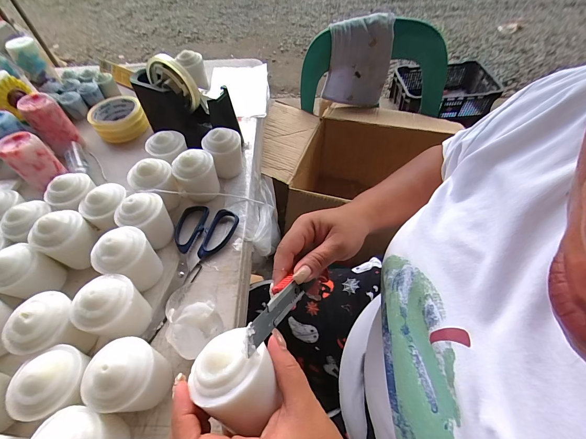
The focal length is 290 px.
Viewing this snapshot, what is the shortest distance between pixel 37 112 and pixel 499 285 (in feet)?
2.068

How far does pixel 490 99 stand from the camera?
1593 millimetres

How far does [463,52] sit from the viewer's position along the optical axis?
2171 mm

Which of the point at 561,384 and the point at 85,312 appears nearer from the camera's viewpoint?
the point at 561,384

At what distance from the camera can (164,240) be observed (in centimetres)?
39.4

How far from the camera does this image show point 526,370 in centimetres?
16.4

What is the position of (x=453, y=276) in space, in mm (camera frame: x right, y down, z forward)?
(123, 44, 223)

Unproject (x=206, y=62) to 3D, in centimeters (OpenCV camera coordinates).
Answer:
(-19.7, -35.9, 66.9)

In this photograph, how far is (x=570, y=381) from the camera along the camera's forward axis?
0.152 m

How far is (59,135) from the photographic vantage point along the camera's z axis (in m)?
0.490

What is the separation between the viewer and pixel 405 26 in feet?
2.215

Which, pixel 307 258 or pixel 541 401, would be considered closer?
pixel 541 401

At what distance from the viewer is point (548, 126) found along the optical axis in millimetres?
215

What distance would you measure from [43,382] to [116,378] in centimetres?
6.5

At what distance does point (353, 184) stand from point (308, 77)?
0.333 meters

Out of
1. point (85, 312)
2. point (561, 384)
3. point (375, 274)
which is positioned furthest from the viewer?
point (375, 274)

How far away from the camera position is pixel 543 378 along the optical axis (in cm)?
15.9

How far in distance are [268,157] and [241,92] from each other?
0.656ft

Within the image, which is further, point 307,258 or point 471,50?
point 471,50

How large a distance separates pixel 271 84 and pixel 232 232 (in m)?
1.986

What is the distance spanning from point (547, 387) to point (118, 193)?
444mm

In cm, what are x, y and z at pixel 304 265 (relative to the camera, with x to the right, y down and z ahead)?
(1.1, 4.3, 27.2)

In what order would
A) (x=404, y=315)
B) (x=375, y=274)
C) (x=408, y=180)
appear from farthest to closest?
1. (x=375, y=274)
2. (x=408, y=180)
3. (x=404, y=315)
